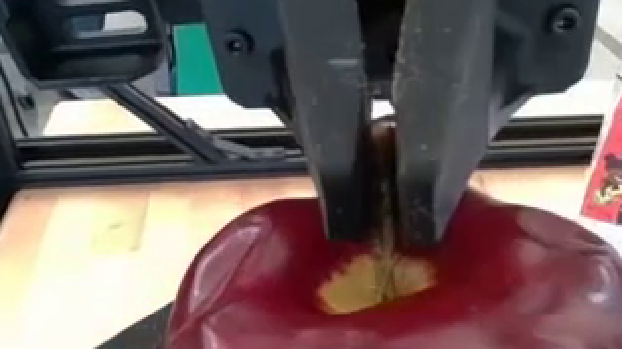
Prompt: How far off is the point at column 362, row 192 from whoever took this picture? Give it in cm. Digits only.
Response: 8.7

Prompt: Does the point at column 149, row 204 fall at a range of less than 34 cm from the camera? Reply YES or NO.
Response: NO

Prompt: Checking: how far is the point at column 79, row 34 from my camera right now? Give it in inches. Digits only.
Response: 6.1

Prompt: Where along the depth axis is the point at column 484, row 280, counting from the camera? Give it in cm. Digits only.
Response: 7.9

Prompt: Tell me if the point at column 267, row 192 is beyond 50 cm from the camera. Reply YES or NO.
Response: YES

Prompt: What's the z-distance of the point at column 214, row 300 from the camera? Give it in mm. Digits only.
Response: 82

